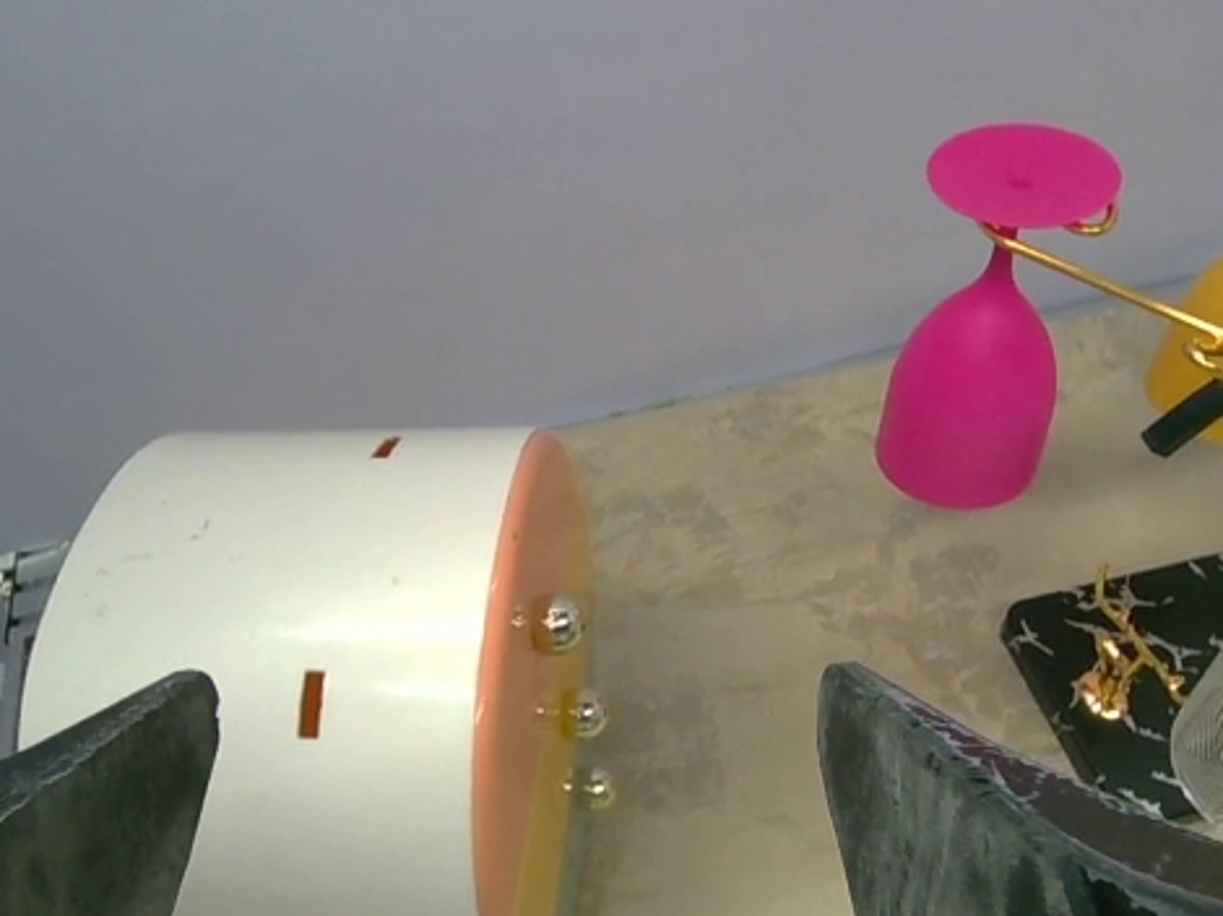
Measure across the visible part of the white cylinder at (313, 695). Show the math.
Actual size ≈ 20.8 cm
Edge pixels: (29, 664), (572, 724)
Size in the image = sqrt((572 - 29)^2 + (724 - 664)^2) = 546 px
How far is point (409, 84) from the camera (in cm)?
54.6
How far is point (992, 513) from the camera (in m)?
0.654
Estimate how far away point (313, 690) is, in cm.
33.3
